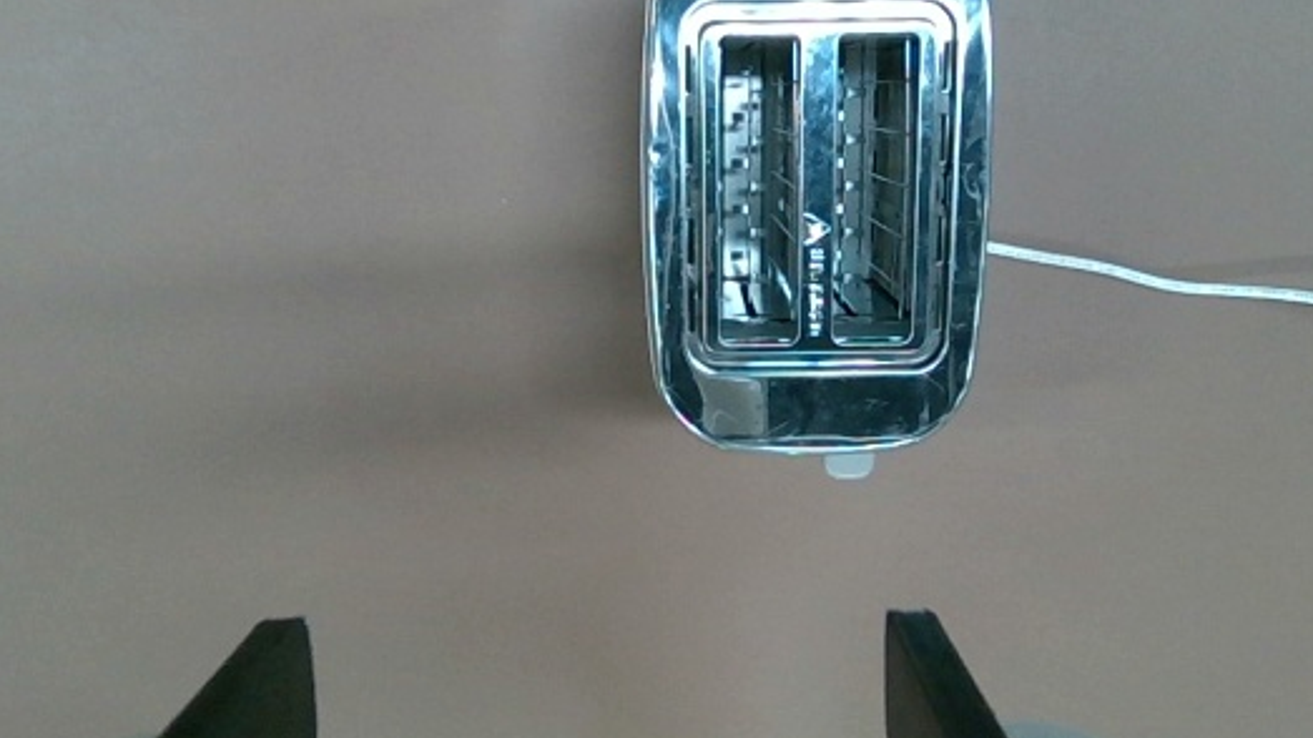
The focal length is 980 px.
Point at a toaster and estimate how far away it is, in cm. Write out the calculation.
Location: (817, 212)
Endpoints: (643, 176), (990, 176)
Size in pixels = 990 - 643 = 347 px
Actual size ≈ 15.5 cm
Depth = focal length × actual size / size in pixels = 980 × 15.5 / 347 = 43.8 cm
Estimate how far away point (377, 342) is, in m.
0.639
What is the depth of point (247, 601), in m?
0.675
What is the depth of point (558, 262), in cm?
62.7
